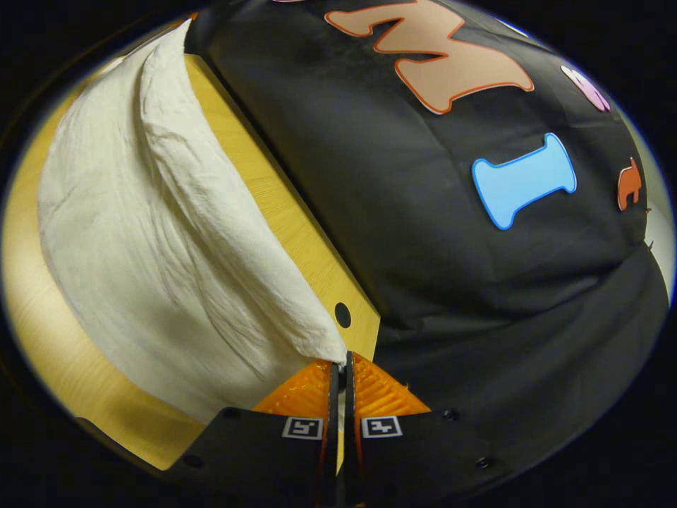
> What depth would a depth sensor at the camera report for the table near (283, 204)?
40.7 cm
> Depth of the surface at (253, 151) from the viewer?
38.3 cm
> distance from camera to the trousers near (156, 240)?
13.5 cm
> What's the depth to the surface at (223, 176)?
13.2 cm
